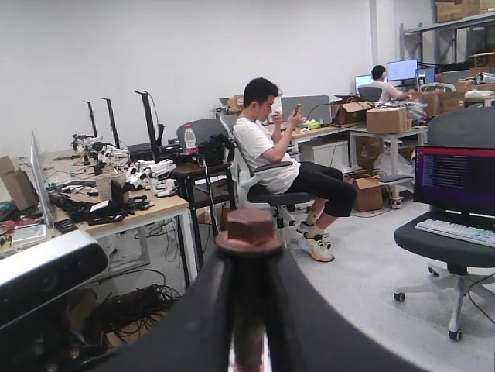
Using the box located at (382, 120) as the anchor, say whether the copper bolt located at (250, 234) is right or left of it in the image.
Left
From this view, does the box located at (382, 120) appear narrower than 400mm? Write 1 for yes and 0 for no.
1
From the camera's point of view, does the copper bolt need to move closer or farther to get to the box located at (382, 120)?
Farther
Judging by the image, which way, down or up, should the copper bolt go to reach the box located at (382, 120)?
Up
